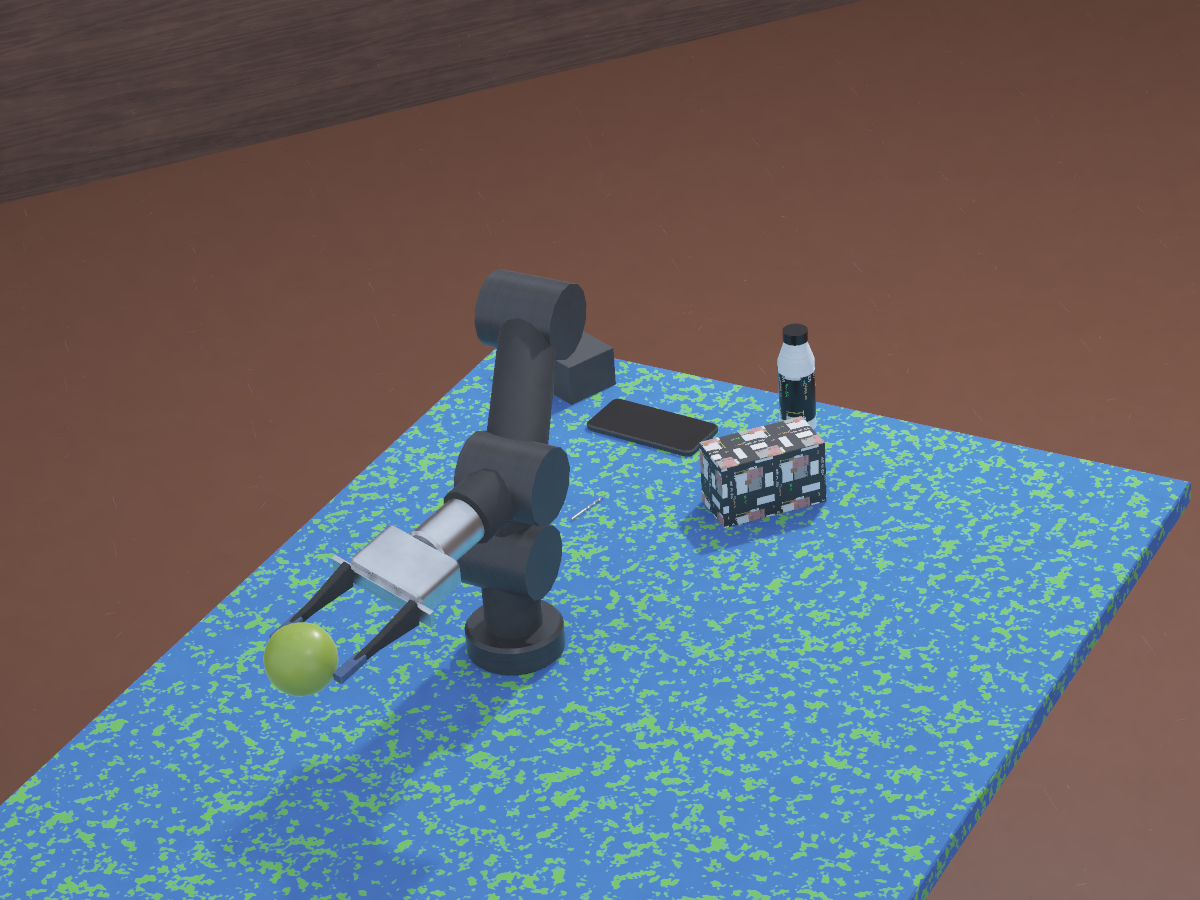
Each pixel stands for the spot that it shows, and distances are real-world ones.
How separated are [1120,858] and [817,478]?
81.1 cm

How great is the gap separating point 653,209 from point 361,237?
0.539m

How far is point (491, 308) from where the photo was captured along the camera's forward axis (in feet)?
10.280

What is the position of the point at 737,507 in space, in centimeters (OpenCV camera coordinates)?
(15.6, 6.5, 345.2)

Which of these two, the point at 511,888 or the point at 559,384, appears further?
the point at 559,384

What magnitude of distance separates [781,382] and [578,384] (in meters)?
0.265

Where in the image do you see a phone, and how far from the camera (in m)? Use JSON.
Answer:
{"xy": [652, 427], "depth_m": 3.643}

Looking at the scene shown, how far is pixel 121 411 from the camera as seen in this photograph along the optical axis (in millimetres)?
5094

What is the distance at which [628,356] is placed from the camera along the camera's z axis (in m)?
5.145

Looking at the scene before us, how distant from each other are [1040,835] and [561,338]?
1.233 m

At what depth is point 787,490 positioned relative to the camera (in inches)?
136.47

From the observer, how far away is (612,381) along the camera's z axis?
374.4 centimetres

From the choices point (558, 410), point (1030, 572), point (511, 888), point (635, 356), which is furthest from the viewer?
point (635, 356)

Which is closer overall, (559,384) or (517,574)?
(517,574)

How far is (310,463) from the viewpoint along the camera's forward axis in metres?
4.914

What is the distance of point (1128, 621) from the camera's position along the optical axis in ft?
14.434

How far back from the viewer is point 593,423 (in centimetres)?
365.9

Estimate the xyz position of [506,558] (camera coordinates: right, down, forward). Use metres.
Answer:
(-0.098, 0.113, 3.175)
